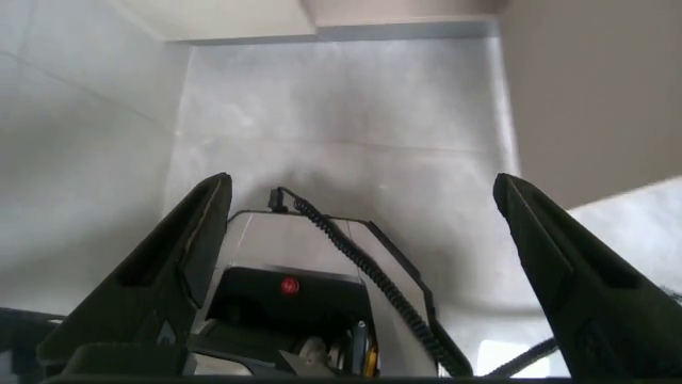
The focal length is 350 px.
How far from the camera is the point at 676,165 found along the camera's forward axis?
0.26 meters

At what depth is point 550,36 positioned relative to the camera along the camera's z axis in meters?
0.48

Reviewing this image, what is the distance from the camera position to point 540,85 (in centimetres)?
51.5

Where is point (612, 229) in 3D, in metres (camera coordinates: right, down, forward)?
(0.520, 0.075, 0.660)

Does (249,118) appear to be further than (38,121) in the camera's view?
Yes

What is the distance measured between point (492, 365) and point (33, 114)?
0.98 m

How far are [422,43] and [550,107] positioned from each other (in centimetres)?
42.0

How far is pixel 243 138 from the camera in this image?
921mm

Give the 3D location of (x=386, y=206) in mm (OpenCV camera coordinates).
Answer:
(105, 35, 788)

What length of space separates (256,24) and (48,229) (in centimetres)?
58.9

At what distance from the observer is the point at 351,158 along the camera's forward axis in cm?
83.0

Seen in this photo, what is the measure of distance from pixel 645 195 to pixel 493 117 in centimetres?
31.5

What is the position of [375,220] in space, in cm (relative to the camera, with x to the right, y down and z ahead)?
(8.1, 6.6, 78.8)

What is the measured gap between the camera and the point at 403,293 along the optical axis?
0.50 meters

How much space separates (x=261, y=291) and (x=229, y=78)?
2.105ft

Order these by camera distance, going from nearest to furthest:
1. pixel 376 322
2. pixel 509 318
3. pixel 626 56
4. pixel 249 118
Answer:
pixel 626 56 → pixel 376 322 → pixel 509 318 → pixel 249 118

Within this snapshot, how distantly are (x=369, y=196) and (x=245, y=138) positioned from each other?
1.212 feet

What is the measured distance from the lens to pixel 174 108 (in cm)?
92.0

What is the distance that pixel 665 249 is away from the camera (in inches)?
24.87

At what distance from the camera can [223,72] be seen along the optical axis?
38.15 inches

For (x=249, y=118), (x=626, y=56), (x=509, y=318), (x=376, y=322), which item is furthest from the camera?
(x=249, y=118)

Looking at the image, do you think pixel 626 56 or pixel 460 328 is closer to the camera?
pixel 626 56
